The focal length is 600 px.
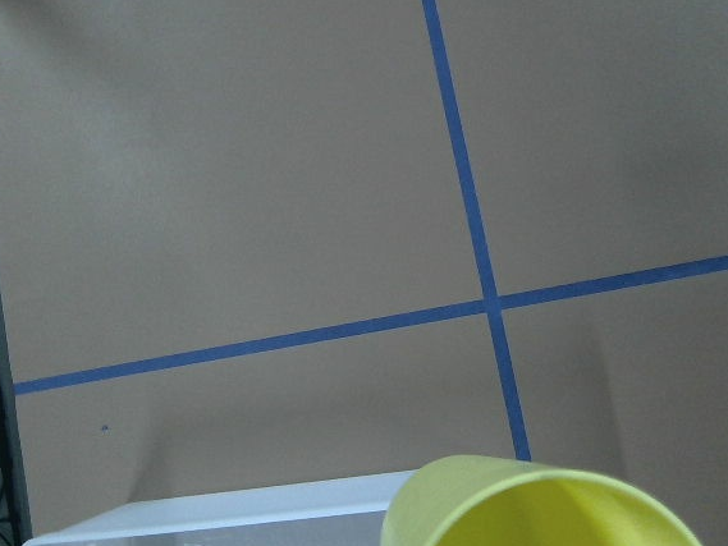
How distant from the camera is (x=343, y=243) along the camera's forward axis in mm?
443

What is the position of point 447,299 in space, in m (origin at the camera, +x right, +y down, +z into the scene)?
(0.060, 0.019, 0.429)

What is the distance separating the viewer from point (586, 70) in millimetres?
421

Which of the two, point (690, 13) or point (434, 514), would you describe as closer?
point (434, 514)

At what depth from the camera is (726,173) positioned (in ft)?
1.322

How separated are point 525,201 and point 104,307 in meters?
0.335

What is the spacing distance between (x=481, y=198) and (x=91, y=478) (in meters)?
0.373

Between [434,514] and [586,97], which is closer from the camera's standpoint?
[434,514]

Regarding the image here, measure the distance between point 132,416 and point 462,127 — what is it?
33.6cm

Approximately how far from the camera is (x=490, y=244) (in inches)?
16.77

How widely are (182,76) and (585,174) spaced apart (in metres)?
0.316

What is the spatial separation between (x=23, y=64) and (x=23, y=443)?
316 mm

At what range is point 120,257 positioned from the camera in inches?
18.60

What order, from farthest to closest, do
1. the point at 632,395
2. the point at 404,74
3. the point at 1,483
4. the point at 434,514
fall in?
the point at 1,483 > the point at 404,74 > the point at 632,395 > the point at 434,514

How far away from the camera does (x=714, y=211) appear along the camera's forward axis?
15.86 inches

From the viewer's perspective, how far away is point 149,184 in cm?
47.1

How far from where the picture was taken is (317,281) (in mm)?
445

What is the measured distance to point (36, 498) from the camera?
18.65 inches

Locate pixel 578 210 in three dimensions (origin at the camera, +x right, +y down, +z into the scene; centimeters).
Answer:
(14.9, -4.3, 41.7)

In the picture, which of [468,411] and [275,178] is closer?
[468,411]

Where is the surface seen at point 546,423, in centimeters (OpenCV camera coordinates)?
(12.6, 10.4, 41.3)

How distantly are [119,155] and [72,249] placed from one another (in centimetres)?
8.6

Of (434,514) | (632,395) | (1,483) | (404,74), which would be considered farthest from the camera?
(1,483)
